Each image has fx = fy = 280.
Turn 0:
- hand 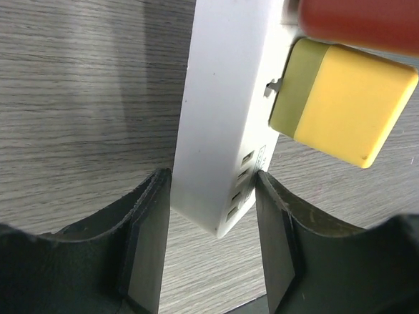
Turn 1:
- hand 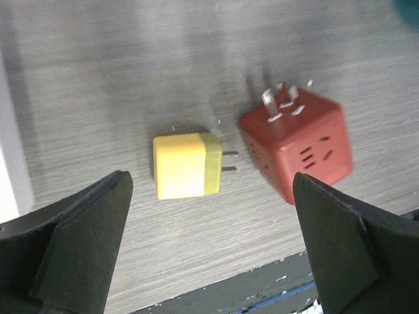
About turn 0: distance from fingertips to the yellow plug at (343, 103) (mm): 76
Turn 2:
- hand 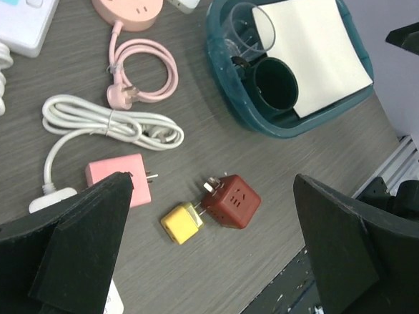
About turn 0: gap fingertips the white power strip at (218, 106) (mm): 52
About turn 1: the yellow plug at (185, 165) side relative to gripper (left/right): left
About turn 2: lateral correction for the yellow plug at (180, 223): left
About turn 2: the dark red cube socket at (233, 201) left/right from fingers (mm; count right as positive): 23
